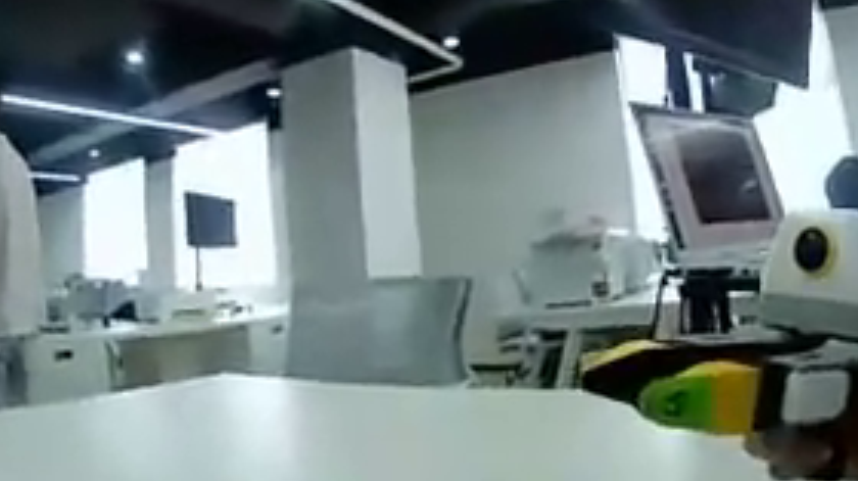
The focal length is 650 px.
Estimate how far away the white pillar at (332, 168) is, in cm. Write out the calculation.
Actual size ≈ 92.3 cm
Edge pixels: (282, 172), (410, 162)
Size in the image = sqrt((410 - 282)^2 + (172 - 162)^2) = 128 px
Depth = focal length * actual size / size in the image = 650 * 92.3 / 128 = 468.7 cm
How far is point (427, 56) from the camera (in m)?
5.01
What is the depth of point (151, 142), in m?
5.80
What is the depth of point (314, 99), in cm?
455.7
